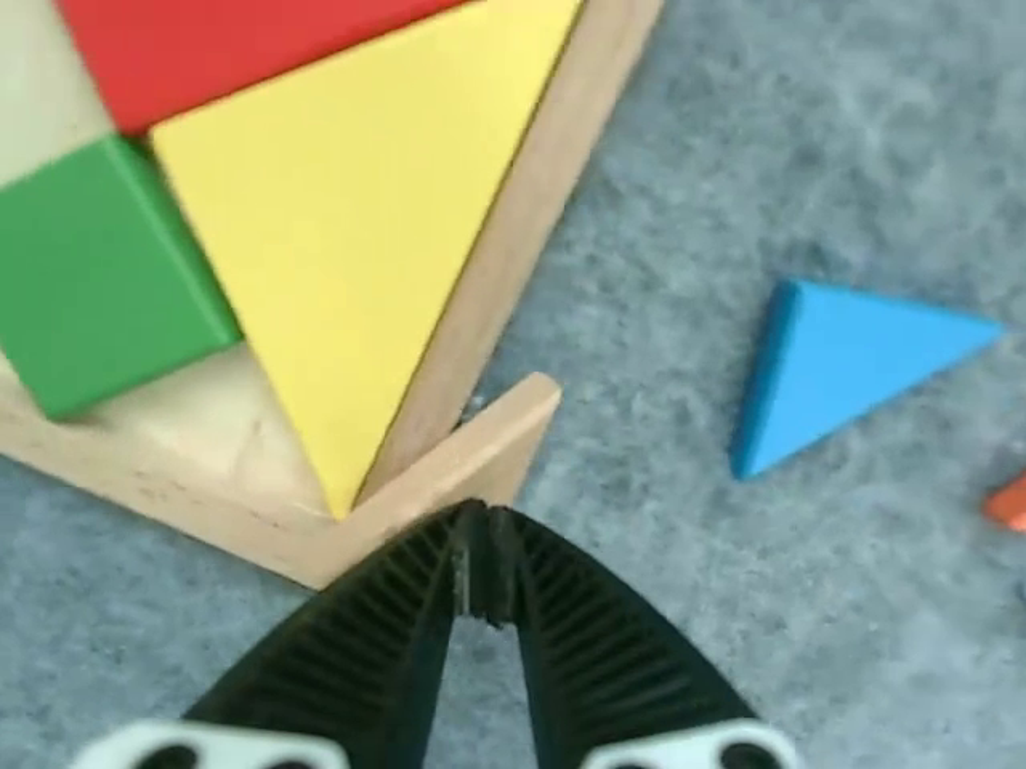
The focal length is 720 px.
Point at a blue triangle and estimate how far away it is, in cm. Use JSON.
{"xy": [834, 369], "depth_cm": 11.4}
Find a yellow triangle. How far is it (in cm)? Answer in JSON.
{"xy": [355, 225], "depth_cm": 10.8}
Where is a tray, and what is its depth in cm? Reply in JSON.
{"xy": [537, 178], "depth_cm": 10.6}
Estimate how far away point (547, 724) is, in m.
0.08
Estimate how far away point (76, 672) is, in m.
0.14
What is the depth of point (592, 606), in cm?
9.8
